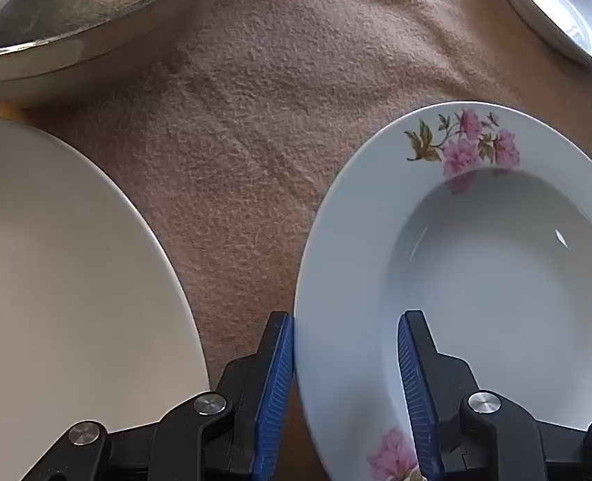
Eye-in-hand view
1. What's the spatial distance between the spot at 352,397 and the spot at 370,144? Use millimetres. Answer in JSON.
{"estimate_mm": 85}
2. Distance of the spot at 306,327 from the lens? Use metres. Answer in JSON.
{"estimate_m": 0.125}
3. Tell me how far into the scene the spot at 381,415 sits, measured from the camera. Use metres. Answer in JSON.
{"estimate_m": 0.124}
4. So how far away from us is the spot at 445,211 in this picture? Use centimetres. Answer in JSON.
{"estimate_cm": 15.8}
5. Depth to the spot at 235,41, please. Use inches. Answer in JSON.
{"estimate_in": 6.8}
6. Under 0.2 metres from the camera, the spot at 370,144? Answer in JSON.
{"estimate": true}
